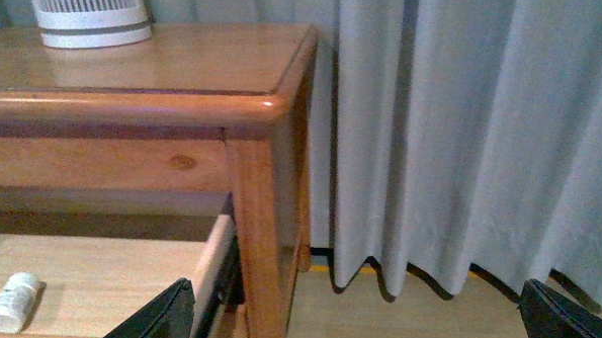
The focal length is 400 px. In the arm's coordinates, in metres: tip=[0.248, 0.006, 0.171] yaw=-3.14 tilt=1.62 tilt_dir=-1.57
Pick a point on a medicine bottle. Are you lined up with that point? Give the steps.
Medicine bottle: at (16, 302)
Spot straight below the gripper: below the image
Gap right in the image ≈ -0.272 m
Gap up in the image ≈ 0.182 m
Image right, in the arm's axes = (cos(yaw), sin(yaw)) = (cos(-3.14), sin(-3.14)) = (-1.000, -0.002)
Image up, in the arm's axes = (-sin(yaw), cos(yaw)) = (0.002, -1.000)
Move = gap right × image right + gap up × image up = -0.272 × (-1.000, -0.002) + 0.182 × (0.002, -1.000) = (0.272, -0.181) m
New position = tip + move = (0.248, 0.006) + (0.272, -0.181) = (0.520, -0.175) m
Distance to move = √(0.272² + (-0.181)²) = 0.327 m
Lined up (within 0.02 m)? 0.327 ≥ 0.02, so no
